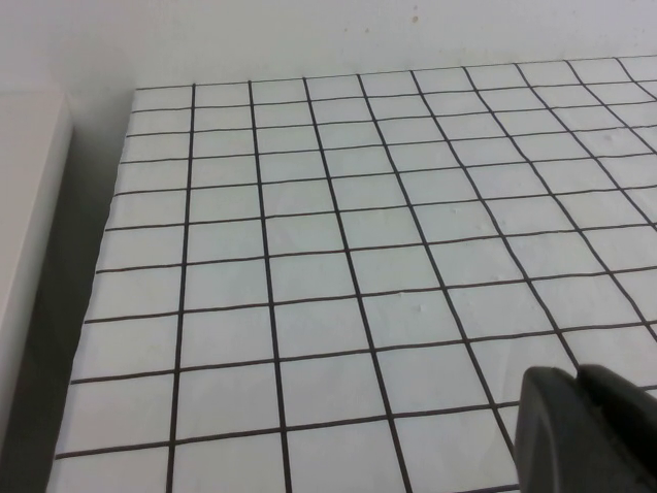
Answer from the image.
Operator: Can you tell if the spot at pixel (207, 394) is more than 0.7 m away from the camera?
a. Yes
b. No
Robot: b
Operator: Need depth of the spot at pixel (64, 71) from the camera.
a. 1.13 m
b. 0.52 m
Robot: b
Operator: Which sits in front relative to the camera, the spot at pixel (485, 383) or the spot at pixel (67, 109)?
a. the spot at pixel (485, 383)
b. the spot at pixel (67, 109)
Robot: a
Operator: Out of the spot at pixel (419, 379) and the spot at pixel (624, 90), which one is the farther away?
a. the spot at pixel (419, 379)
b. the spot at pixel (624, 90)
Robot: b
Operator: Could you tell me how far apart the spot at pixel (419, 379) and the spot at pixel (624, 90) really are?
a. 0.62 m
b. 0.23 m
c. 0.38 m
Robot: c
